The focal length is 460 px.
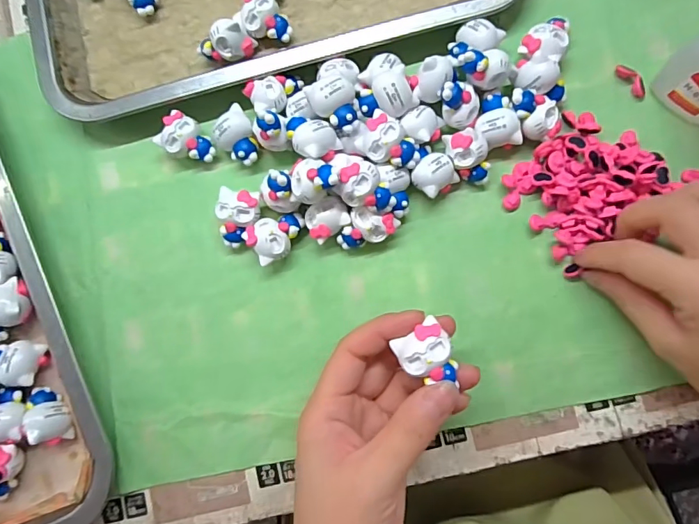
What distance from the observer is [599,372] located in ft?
0.85

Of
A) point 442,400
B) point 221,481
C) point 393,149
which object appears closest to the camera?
point 442,400

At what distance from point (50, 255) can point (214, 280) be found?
0.350ft

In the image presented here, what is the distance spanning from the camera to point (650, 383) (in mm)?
255

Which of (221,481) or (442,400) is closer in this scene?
(442,400)

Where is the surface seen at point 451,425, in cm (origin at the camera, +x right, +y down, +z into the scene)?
(5.8, 9.3, 26.6)

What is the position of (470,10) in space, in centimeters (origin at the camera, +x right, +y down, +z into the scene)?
(7.1, -14.7, 26.1)

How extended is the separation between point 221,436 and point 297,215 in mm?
137

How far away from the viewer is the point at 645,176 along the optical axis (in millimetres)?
246

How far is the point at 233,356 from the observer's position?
281 millimetres

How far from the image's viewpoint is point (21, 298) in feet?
0.90

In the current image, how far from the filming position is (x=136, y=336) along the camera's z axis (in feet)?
0.94

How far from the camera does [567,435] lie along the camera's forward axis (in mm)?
260

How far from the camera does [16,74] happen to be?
31.0 cm

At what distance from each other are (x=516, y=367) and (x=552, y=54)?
0.588 feet

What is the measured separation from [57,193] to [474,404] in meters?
0.29

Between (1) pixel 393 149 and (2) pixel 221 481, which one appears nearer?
(1) pixel 393 149

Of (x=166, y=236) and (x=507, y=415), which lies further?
(x=166, y=236)

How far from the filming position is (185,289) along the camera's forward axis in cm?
28.8

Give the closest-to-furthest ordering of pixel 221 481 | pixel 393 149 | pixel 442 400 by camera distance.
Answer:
1. pixel 442 400
2. pixel 393 149
3. pixel 221 481

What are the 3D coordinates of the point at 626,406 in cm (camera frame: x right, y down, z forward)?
(15.4, 8.0, 25.7)

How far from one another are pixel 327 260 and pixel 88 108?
0.17 m

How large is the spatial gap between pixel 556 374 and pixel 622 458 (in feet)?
0.63
